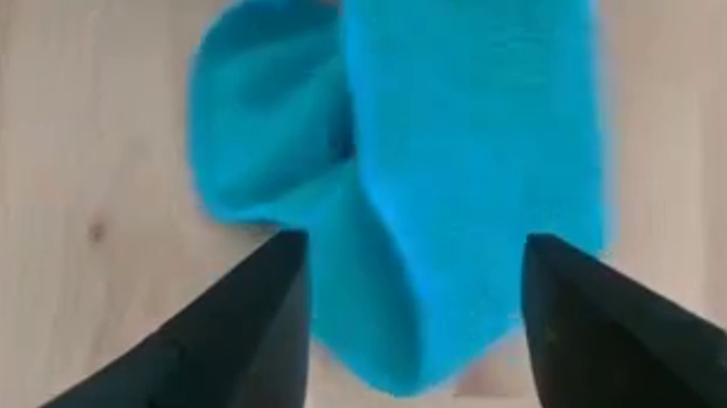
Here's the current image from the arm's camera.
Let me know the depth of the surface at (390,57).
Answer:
Depth: 21.2 cm.
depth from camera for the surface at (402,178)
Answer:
Estimated at 21.2 cm.
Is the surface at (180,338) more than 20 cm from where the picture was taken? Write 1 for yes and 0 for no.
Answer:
0
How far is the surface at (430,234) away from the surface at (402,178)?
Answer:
About 1.8 cm.
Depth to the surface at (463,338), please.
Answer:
The depth is 21.9 cm.
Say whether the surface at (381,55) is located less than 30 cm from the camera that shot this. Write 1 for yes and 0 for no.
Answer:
1
